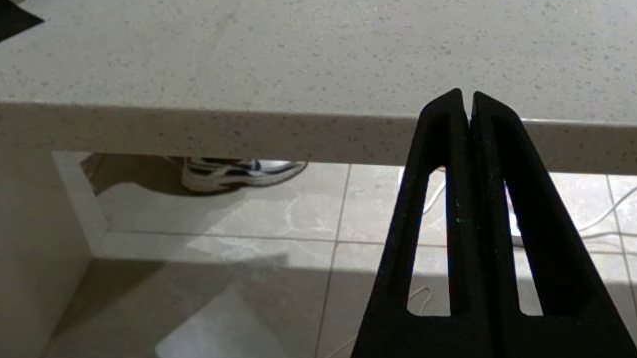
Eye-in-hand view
- depth gap the spot at pixel (22, 319) vs the spot at pixel (350, 108): 1.00 m
- z offset the spot at pixel (177, 179) from the spot at pixel (17, 335): 0.39 m
- viewer distance to the spot at pixel (57, 294): 1.49 m
- greater camera distance (the spot at pixel (390, 113), the spot at pixel (618, 262)): the spot at pixel (618, 262)
- the spot at pixel (618, 262) / the spot at pixel (350, 108) distance: 1.22 m
